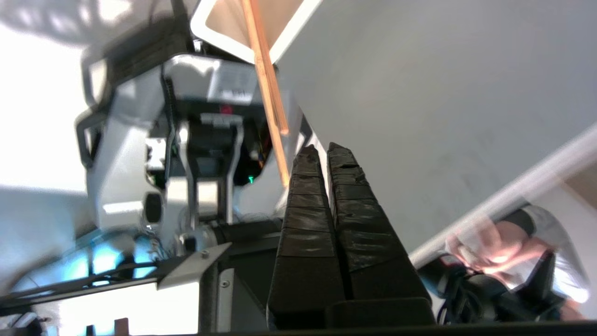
### How much more distant than point 230,294 is point 25,235?
70.6 cm.

### Is the distance from the camera to point 108,106 smaller than the distance from the camera to point 399,36? Write 1 for yes and 0 for no.
0

### distance point 100,317 and point 399,36
43.7 cm.

